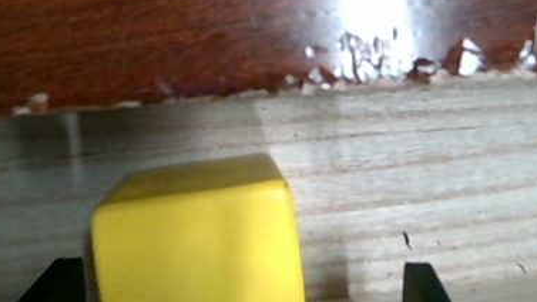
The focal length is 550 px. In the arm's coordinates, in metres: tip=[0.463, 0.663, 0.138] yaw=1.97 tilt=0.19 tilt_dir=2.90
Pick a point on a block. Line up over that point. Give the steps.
Block: at (194, 241)
Spot straight below the gripper: (249, 276)
Gap right in the picture ≈ -0.015 m
Gap up in the picture ≈ 0.018 m
Picture right, in the arm's axes = (cos(yaw), sin(yaw)) = (cos(1.97), sin(1.97)) = (-0.389, 0.921)
Picture up, in the arm's axes = (-sin(yaw), cos(yaw)) = (-0.921, -0.389)
Move = gap right × picture right + gap up × picture up = -0.015 × (-0.389, 0.921) + 0.018 × (-0.921, -0.389) = (-0.011, -0.021) m
Goal = tip + move = (0.463, 0.663) + (-0.011, -0.021) = (0.452, 0.642) m
Distance to move = √((-0.011)² + (-0.021)²) = 0.024 m
Lined up to begin with (within 0.02 m)? 0.024 ≥ 0.02, so no
